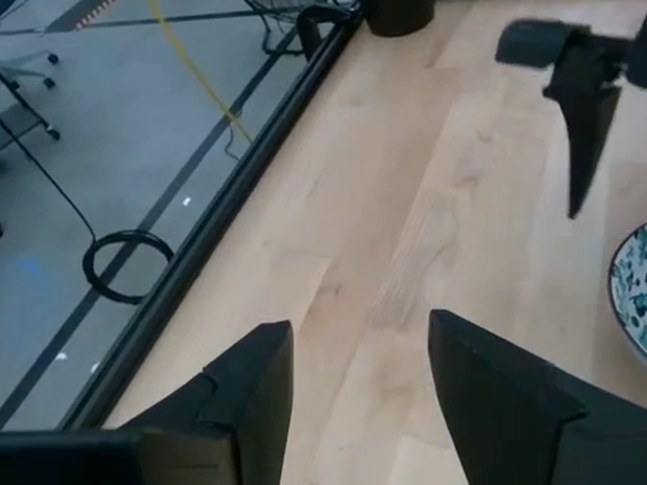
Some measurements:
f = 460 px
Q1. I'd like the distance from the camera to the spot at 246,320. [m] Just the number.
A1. 0.356

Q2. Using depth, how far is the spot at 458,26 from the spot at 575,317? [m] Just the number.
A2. 0.391

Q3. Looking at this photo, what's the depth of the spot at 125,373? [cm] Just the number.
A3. 34.4

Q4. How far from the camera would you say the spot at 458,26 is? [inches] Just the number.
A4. 21.3

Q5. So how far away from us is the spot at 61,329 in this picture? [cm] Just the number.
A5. 155.3

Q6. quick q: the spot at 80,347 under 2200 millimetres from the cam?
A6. yep

